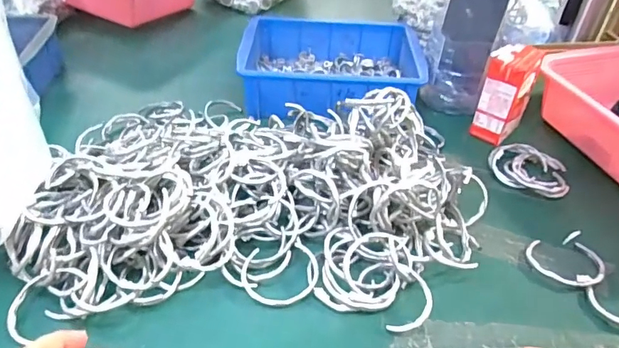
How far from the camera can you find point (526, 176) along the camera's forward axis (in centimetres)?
50.5

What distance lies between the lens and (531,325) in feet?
1.257

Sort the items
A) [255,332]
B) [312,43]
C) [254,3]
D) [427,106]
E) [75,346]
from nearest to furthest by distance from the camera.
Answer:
[75,346]
[255,332]
[427,106]
[312,43]
[254,3]

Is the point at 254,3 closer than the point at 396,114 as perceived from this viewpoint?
No

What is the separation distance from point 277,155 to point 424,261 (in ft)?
0.569

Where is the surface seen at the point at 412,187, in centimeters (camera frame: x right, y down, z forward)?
(9.1, 1.2, 39.5)

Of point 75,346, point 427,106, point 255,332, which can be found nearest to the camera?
point 75,346

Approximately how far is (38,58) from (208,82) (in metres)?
0.226

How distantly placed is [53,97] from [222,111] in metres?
0.255

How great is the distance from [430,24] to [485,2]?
0.358 ft

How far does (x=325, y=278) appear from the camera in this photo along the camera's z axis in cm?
39.5

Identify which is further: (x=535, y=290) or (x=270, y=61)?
(x=270, y=61)

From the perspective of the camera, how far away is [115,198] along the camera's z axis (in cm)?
38.6

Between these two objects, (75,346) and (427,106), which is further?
(427,106)

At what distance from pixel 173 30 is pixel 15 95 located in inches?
19.01

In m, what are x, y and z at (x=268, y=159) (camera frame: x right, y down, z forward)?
(-0.040, -0.015, 0.433)

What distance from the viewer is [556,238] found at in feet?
1.492

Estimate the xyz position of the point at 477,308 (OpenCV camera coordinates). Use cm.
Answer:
(14.7, 11.8, 39.1)

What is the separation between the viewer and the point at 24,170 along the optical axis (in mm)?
386

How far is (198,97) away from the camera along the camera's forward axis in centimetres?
64.3

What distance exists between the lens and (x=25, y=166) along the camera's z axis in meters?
0.386

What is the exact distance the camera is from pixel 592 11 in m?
0.665

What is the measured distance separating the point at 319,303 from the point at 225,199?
0.126 meters
